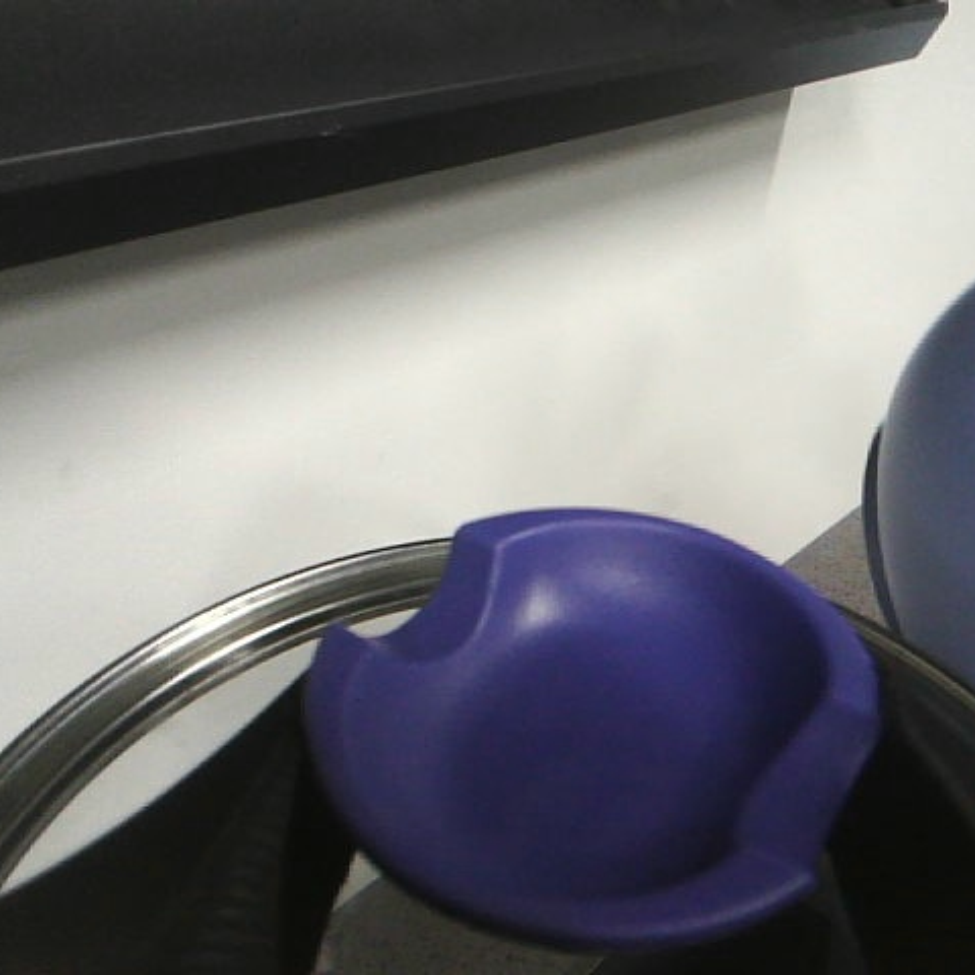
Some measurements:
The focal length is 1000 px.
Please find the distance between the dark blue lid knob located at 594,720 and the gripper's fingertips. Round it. The gap from the gripper tips to the dark blue lid knob located at 594,720 is around 0.01 meters.
